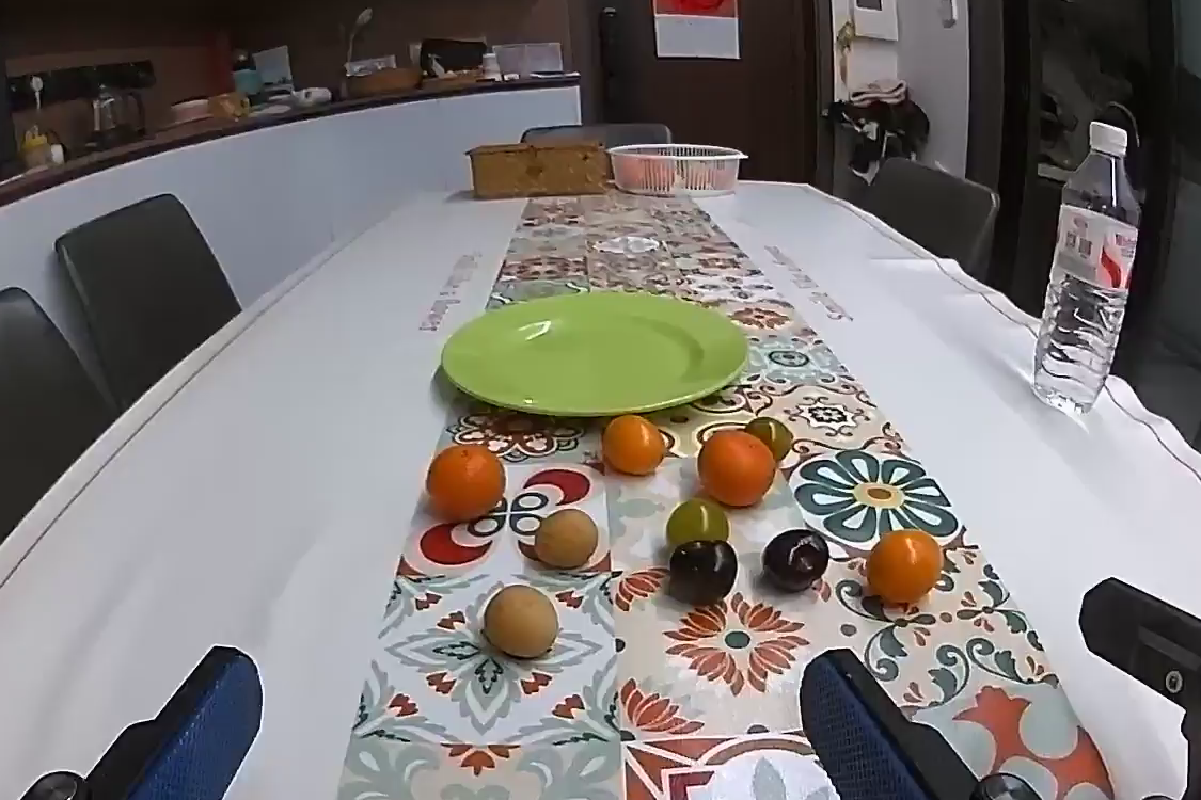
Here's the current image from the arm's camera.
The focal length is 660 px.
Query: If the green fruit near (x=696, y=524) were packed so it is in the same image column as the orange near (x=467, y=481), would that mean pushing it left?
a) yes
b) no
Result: a) yes
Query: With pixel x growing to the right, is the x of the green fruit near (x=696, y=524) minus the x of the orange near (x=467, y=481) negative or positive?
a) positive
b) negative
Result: a) positive
